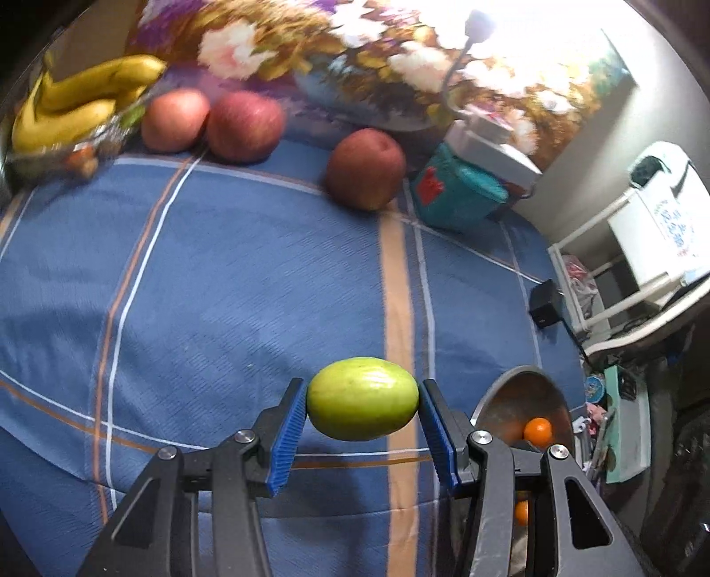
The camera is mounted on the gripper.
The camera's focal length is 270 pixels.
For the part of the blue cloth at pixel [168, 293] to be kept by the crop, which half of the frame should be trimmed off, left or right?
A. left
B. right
B.
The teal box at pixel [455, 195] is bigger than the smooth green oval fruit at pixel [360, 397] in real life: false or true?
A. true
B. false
A.
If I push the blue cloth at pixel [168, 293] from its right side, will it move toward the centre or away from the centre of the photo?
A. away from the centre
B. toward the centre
A.
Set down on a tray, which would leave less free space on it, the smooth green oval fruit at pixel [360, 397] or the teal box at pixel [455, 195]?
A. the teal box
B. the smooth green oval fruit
A.
